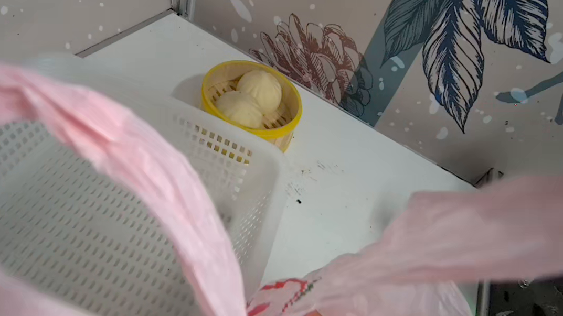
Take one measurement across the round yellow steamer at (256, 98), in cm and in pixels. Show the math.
True size ≈ 16.4 cm
Endpoints: (207, 73), (299, 120)
Size in pixels = sqrt((299 - 207)^2 + (120 - 73)^2) = 103 px
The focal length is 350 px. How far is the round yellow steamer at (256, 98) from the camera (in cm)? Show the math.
Distance from the camera = focal length * true size / size in pixels = 350 * 16.4 / 103 = 55.7 cm
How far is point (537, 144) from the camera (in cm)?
60.7
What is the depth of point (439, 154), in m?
0.71
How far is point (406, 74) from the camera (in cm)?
66.3
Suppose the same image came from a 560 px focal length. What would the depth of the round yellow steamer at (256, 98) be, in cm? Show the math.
Distance from the camera = focal length * true size / size in pixels = 560 * 16.4 / 103 = 89.2 cm
